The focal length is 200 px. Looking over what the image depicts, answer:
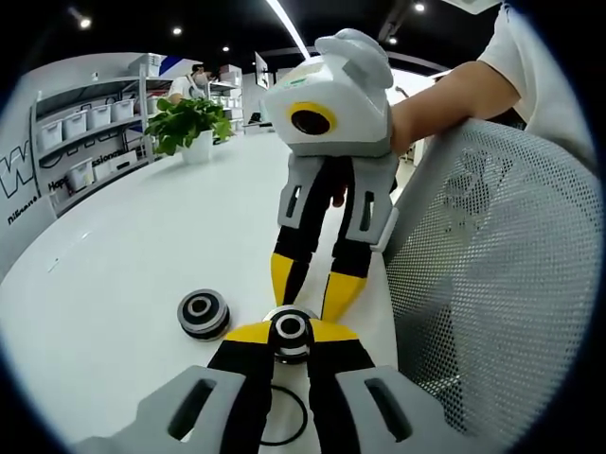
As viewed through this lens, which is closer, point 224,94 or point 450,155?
point 450,155

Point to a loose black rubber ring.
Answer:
(301, 420)

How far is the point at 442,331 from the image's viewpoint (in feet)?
0.385

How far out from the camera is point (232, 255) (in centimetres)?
21.8

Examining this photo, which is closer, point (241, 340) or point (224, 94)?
point (241, 340)

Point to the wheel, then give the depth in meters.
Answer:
[291, 331], 0.125 meters

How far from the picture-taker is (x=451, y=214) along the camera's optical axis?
0.160m

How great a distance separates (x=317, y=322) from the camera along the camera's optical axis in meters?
0.104

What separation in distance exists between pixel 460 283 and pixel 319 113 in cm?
16.7

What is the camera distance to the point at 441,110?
0.146 meters

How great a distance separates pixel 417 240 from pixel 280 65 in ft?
20.938

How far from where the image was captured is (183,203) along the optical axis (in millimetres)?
356

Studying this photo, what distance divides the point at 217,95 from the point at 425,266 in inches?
187.97

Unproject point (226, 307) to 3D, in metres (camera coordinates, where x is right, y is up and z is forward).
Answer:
(-0.056, -0.060, 0.141)

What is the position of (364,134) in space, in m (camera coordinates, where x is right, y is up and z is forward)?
(0.038, 0.056, 0.102)

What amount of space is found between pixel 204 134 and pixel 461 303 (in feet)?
2.805

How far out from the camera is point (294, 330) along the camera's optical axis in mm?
125

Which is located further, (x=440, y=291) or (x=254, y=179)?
(x=254, y=179)

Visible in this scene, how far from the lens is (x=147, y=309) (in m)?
0.143
